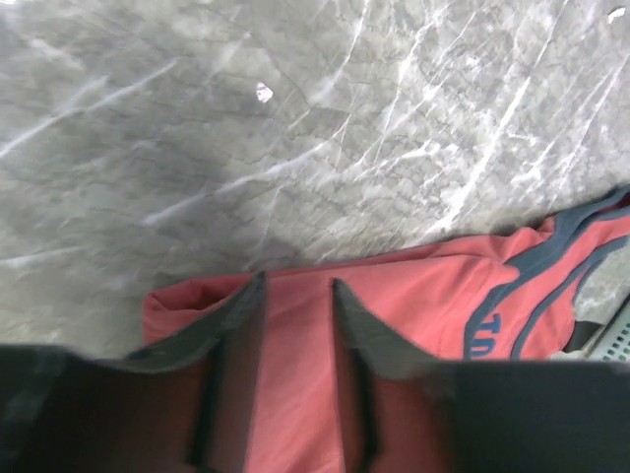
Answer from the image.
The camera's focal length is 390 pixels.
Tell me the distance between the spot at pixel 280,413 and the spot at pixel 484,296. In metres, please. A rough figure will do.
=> 0.16
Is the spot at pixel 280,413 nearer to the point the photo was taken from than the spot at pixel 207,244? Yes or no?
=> No.
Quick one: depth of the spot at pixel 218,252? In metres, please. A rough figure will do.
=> 0.16
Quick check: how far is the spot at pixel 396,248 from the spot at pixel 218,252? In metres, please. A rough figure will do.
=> 0.11
